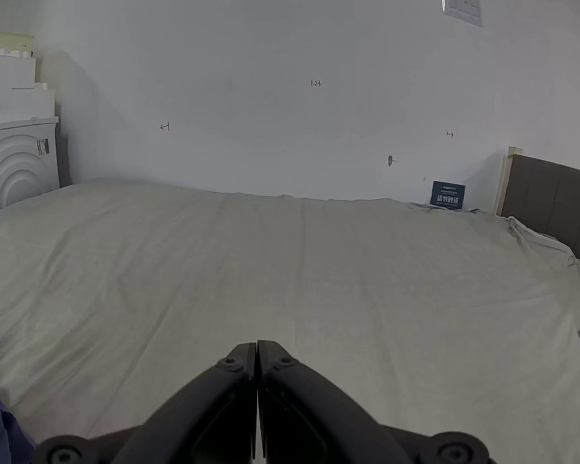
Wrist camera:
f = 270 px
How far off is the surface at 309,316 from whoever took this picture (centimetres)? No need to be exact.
39 cm
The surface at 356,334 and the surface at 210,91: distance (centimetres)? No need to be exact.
106 cm
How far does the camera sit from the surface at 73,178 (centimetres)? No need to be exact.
115 cm
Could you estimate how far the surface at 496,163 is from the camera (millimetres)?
1058 mm
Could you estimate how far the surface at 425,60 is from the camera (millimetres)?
927 mm
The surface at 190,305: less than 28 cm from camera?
No
